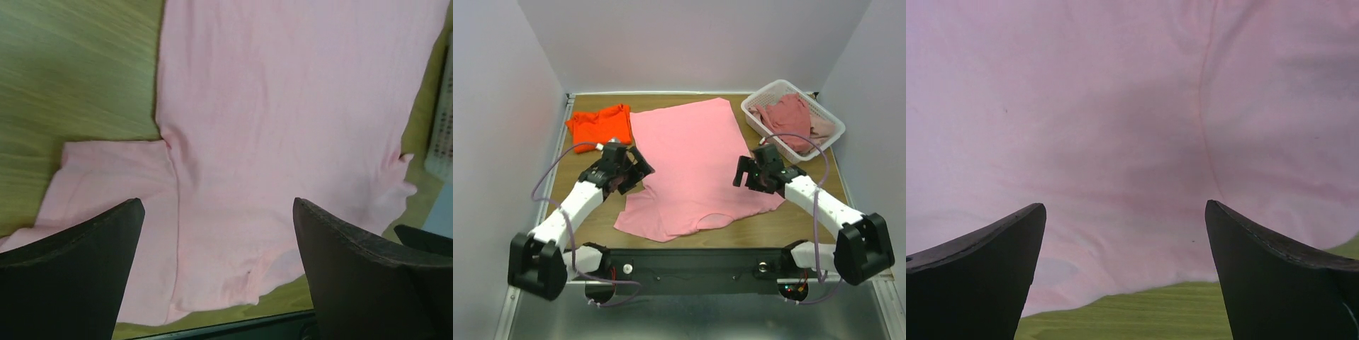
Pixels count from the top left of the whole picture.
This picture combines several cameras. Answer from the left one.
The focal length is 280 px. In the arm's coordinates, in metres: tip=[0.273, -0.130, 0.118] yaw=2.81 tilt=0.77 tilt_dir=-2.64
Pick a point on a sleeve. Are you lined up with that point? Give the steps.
Sleeve: pixel (106, 185)
Going straight down, the gripper lands at: (151, 157)
Gap right in the picture ≈ -0.040 m
Gap up in the picture ≈ -0.017 m
Picture right, in the arm's axes = (cos(yaw), sin(yaw)) = (cos(2.81), sin(2.81)) = (-0.946, 0.326)
Picture up, in the arm's axes = (-sin(yaw), cos(yaw)) = (-0.326, -0.946)
Move = gap right · picture right + gap up · picture up = -0.040 · (-0.946, 0.326) + (-0.017) · (-0.326, -0.946) = (0.043, 0.003) m
New position = tip + move = (0.273, -0.130) + (0.043, 0.003) = (0.316, -0.127) m
Length of the move = √(0.043² + 0.003²) = 0.043 m
Lined up (within 0.02 m)? 0.043 ≥ 0.02, so no
